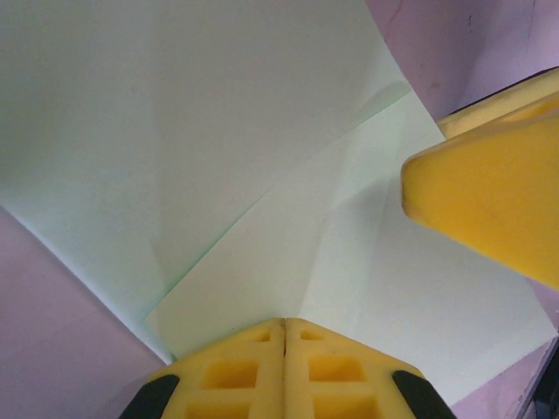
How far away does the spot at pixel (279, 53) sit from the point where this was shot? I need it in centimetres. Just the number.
8.5
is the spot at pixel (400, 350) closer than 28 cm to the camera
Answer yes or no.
yes
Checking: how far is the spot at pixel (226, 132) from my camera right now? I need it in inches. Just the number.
3.1
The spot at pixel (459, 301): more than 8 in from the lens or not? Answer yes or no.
no
